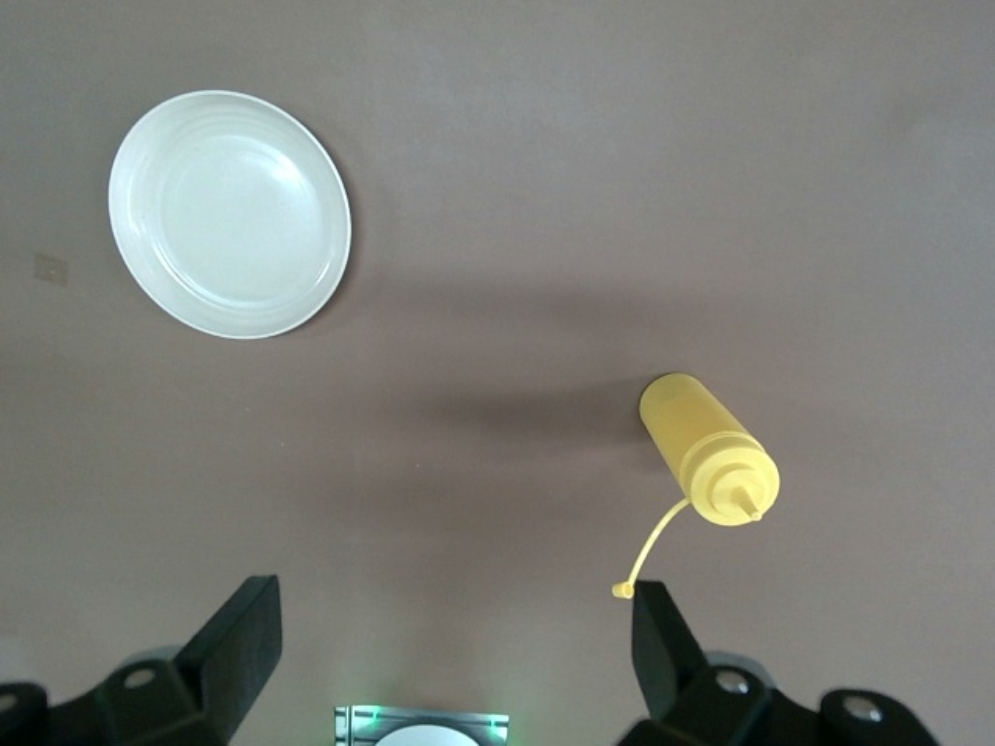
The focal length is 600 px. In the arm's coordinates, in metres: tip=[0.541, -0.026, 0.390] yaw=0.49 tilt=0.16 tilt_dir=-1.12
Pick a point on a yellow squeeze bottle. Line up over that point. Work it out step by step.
Yellow squeeze bottle: at (726, 474)
Spot straight below the gripper: (487, 324)
Gap right in the image ≈ 0.161 m
Gap up in the image ≈ -0.071 m
Image right, in the arm's axes = (cos(yaw), sin(yaw)) = (cos(0.49), sin(0.49)) = (0.882, 0.471)
Image up, in the arm's axes = (-sin(yaw), cos(yaw)) = (-0.471, 0.882)
Move = gap right · image right + gap up · image up = 0.161 · (0.882, 0.471) + (-0.071) · (-0.471, 0.882) = (0.175, 0.013) m
Target = tip + move = (0.541, -0.026) + (0.175, 0.013) = (0.716, -0.013) m
Length of the move = √(0.175² + 0.013²) = 0.175 m
Lined up already (within 0.02 m)? 0.175 ≥ 0.02, so no
